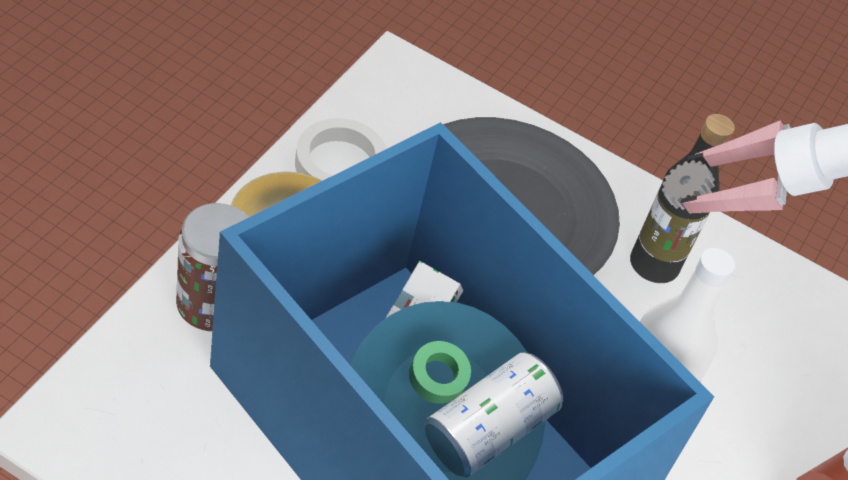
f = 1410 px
Input: The can at (494, 414) from the gear at (687, 182), distance, in m? A rough figure will do. Tell me briefly.
Output: About 0.3 m, straight-line.
Input: Say which is more distant from the camera: the gear at (687, 182) or the point at (210, 196). Tell me briefly.
Output: The point at (210, 196), I'd say.
Input: Where along the depth axis is the can at (494, 414), counting from the camera, in m? A rough figure will do. Answer in a sentence.
Output: The can at (494, 414) sits about 1.3 m away.
Input: Check whether the distance from the camera to the bottle at (672, 225) exceeds 1 m.
Output: Yes.
Input: Please give distance of the bottle at (672, 225) from the point at (310, 33). Measure in m. A rough figure will do. Answer in a sentence.
Output: It comes to 1.7 m.
Input: What's the depth to the point at (50, 107), in m? A rough figure will do. Tell me briefly.
Output: Maybe 2.8 m.
Input: Is it the point at (118, 446) or the point at (718, 30) that's closer to the camera? Tell me briefly.
Output: Looks like the point at (118, 446).
Input: In this picture, how far from the camera is the point at (503, 261), in m? A rough figure will do. Tell me briefly.
Output: Depth: 1.4 m.
